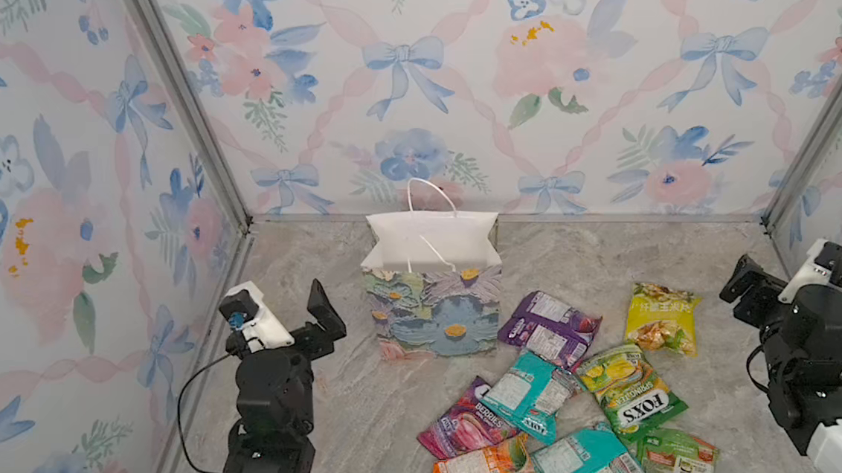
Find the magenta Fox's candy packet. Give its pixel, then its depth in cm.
(469, 424), 89.6 cm
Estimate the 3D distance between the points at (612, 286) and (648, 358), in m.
0.175
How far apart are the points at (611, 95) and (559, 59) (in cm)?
12.5
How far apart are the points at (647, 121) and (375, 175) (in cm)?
56.4
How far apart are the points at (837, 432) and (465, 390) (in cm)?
55.7
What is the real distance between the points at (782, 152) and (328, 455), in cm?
104.9
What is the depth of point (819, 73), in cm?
100.1
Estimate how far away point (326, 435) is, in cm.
91.8
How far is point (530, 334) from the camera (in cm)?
100.9
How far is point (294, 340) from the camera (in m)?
0.685
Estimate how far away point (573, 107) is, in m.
1.063
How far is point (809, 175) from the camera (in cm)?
113.4
